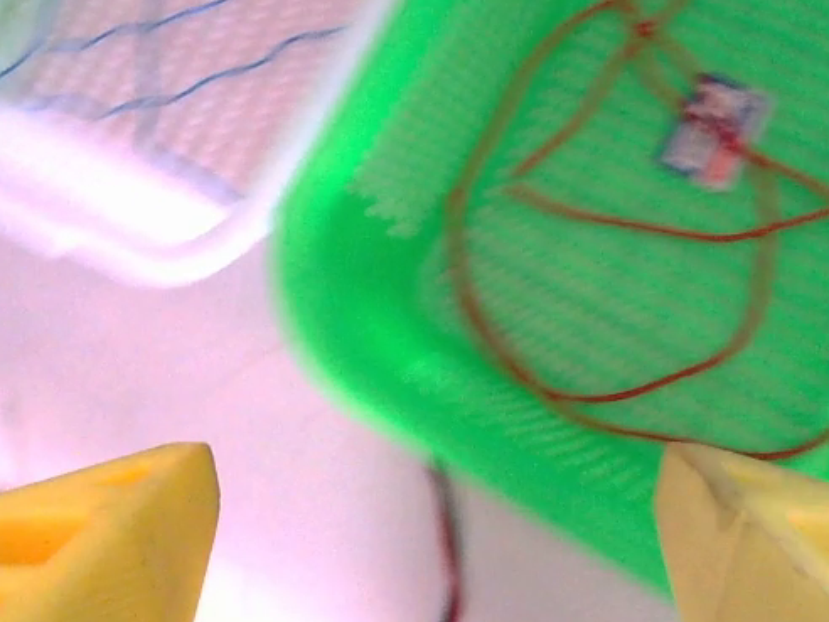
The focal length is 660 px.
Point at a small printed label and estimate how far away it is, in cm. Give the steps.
Position in the image: (725, 113)
Endpoints: (681, 114), (743, 145)
Size in pixels = sqrt((743 - 681)**2 + (145 - 114)**2) = 69 px
True size ~ 3.2 cm
Distance = focal length * true size / size in pixels = 660 * 3.2 / 69 = 30.6 cm
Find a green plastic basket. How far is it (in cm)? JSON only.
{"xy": [823, 21], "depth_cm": 32.2}
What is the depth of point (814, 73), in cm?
31.6
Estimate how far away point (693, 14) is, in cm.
33.1
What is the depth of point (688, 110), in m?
0.318
